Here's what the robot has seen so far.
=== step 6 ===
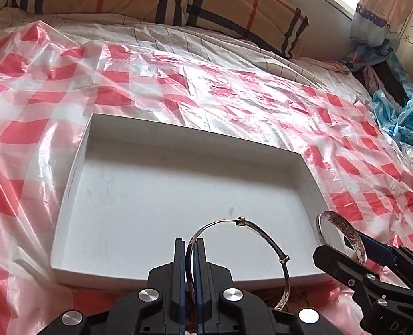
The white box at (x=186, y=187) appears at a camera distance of 271 mm.
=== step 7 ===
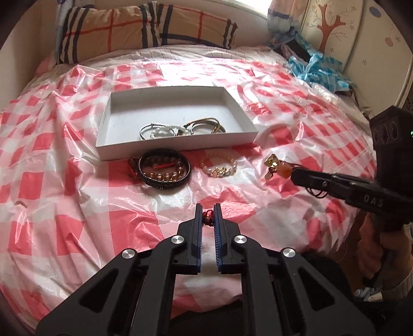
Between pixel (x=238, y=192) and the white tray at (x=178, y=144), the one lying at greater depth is the white tray at (x=178, y=144).
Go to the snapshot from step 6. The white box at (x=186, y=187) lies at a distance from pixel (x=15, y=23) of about 776 mm.
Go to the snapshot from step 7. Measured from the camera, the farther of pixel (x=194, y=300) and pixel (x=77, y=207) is pixel (x=77, y=207).
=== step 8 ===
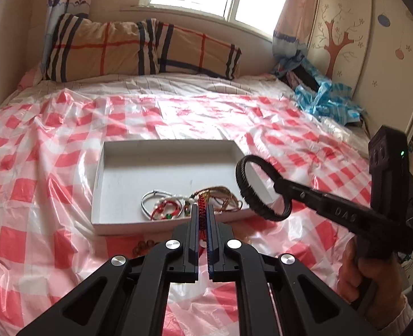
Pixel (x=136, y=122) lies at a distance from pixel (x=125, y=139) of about 94 mm.
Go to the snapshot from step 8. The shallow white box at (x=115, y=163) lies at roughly 312 mm from the camera.
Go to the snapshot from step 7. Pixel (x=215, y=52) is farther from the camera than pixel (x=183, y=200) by 513 mm.
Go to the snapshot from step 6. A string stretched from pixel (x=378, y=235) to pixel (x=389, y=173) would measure 323 mm.
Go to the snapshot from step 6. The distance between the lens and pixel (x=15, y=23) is 495 mm.
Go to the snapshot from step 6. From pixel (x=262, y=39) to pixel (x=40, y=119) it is 916 mm.
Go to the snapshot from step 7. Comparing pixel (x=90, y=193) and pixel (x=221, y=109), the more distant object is pixel (x=221, y=109).
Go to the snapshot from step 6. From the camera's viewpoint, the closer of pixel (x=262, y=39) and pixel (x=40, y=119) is pixel (x=40, y=119).
